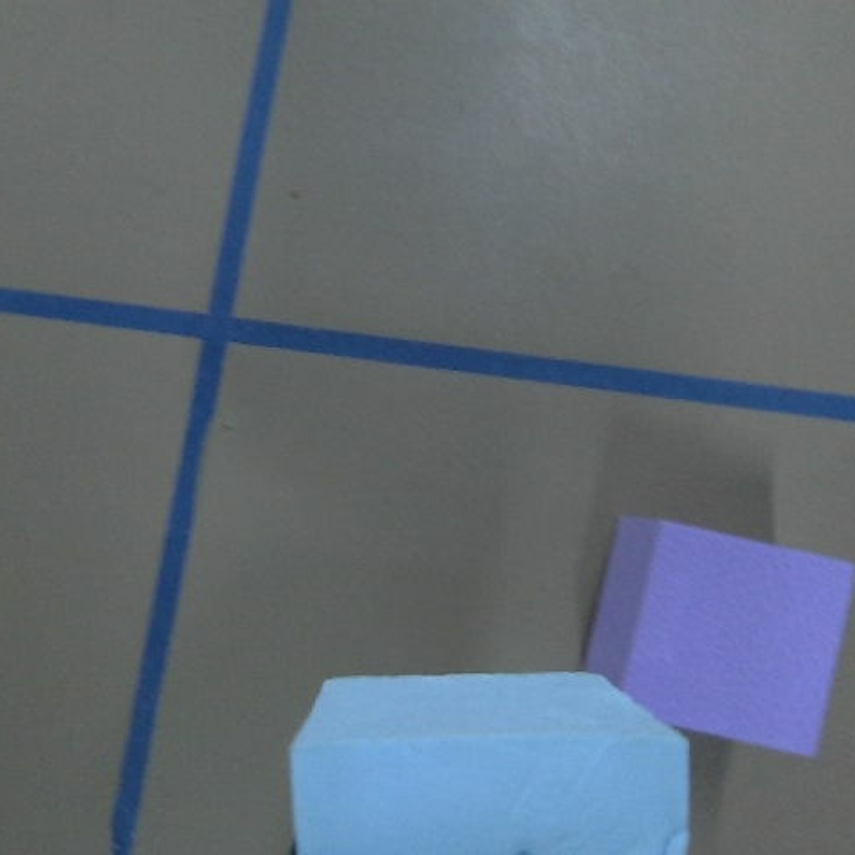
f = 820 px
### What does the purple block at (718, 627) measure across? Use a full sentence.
The span of the purple block at (718, 627) from edge to edge is 7.9 centimetres.

